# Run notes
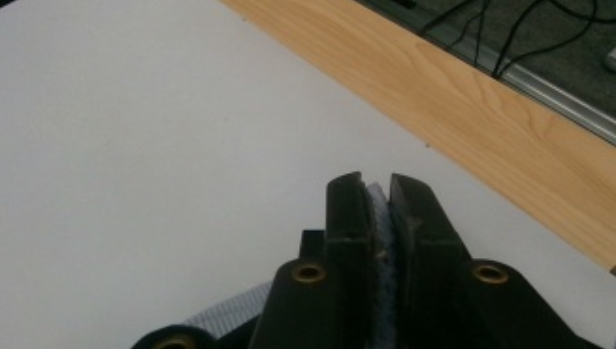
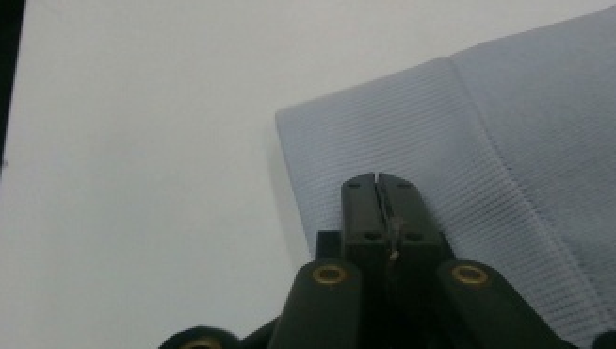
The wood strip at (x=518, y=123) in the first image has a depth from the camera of 11.5 inches.
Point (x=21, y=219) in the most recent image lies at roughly 5.8 inches from the camera.
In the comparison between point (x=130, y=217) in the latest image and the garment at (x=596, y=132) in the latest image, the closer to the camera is the garment at (x=596, y=132) in the latest image.
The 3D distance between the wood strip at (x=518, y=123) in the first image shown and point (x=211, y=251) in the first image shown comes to 9.1 inches.
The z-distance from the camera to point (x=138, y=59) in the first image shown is 13.8 inches.
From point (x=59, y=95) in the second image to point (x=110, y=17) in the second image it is 1.7 inches.
